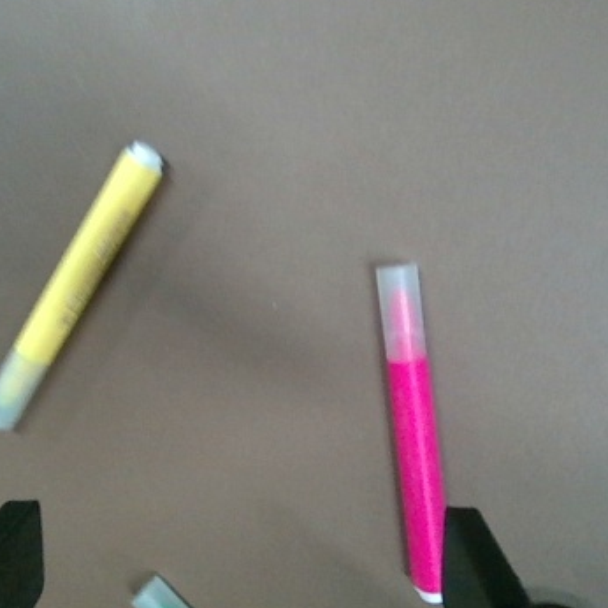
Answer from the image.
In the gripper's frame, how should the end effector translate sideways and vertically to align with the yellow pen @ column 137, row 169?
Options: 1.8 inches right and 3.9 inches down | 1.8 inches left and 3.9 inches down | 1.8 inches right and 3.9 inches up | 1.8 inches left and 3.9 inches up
1.8 inches left and 3.9 inches up
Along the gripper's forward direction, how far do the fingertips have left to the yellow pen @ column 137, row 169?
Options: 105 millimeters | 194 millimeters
105 millimeters
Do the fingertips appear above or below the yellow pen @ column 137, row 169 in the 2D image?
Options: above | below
below
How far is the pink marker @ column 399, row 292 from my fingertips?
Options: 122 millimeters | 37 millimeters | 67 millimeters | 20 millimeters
122 millimeters
